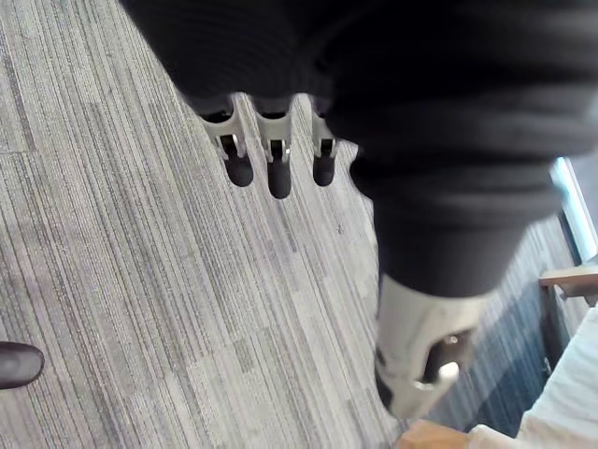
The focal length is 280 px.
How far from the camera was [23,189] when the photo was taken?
18.24 inches

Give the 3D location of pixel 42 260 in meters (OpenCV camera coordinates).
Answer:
(-0.425, 0.044, 0.457)

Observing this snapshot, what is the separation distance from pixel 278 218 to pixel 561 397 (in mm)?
839

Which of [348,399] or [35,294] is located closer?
[35,294]

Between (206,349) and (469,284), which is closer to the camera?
(469,284)

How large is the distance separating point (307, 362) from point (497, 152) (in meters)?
0.708

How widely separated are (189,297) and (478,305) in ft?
1.920

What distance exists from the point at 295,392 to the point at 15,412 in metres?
0.477

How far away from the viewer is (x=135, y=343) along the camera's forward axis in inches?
19.76

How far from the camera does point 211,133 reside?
12.7 centimetres

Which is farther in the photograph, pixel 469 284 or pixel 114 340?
pixel 114 340

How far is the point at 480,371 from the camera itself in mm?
1018

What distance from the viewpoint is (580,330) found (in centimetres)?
89.6

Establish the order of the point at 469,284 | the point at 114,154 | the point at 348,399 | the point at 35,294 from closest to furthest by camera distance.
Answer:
1. the point at 469,284
2. the point at 35,294
3. the point at 114,154
4. the point at 348,399

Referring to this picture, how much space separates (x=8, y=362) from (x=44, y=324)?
70mm

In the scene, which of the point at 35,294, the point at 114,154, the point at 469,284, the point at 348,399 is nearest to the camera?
the point at 469,284

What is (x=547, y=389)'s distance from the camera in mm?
737

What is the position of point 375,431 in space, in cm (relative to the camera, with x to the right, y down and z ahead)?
(18.1, 51.7, 74.0)

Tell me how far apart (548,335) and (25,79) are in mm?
2000

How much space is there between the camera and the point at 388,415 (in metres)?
0.773

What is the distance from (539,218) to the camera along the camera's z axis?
0.165ft

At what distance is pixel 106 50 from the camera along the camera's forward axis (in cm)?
57.5

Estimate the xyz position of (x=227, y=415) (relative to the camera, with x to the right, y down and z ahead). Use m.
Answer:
(-0.154, 0.358, 0.558)
